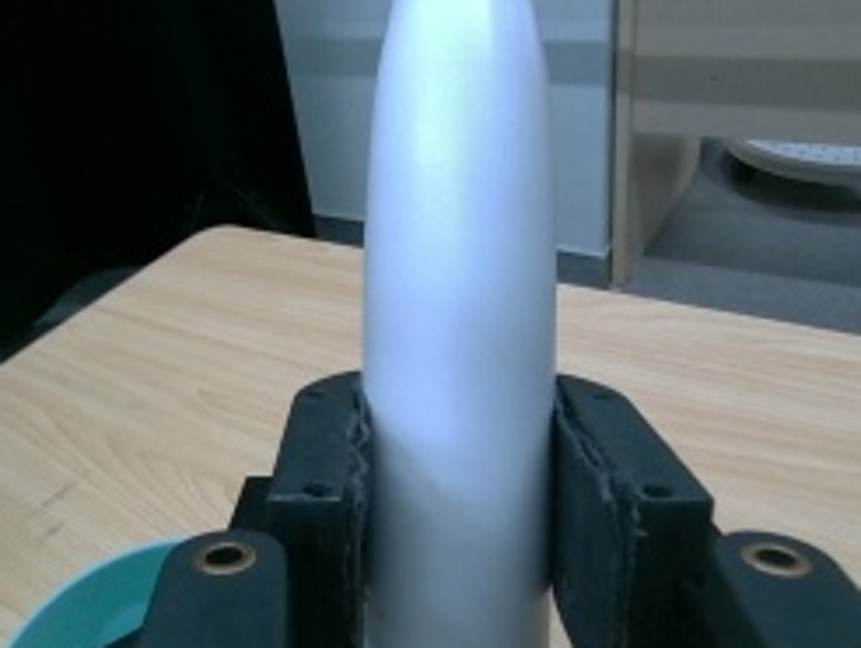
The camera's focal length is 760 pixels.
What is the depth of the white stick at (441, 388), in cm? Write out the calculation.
Real size ≈ 2.2 cm
Edges: (364, 388), (550, 389)
Apparent size = sqrt((550 - 364)^2 + (389 - 388)^2) = 186 px
Distance = focal length * real size / apparent size = 760 * 2.2 / 186 = 9.0 cm
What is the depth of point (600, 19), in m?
1.288
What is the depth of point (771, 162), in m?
1.756
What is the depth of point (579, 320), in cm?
46.0
